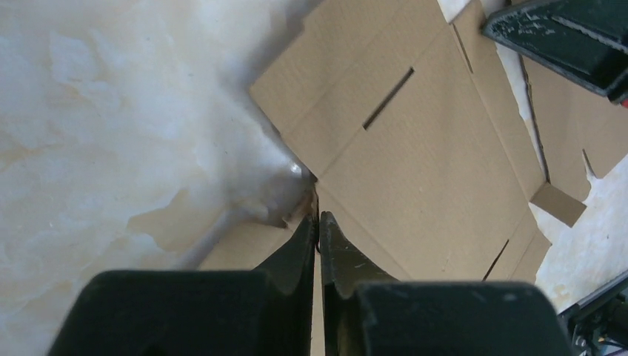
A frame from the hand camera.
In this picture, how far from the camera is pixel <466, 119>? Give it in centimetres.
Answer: 23
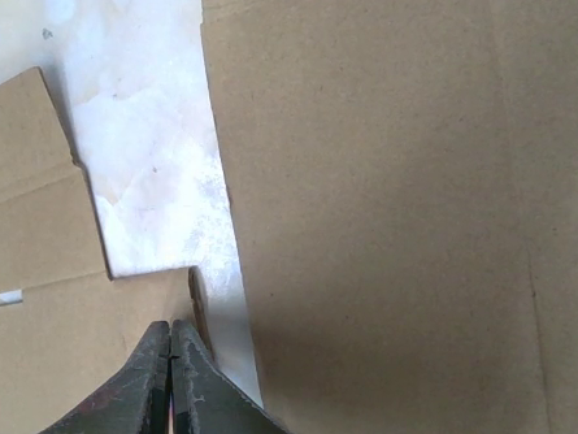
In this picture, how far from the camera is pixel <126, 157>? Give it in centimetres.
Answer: 16
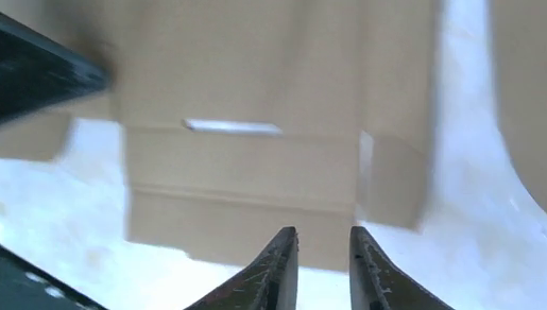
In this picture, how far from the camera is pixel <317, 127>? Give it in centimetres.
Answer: 21
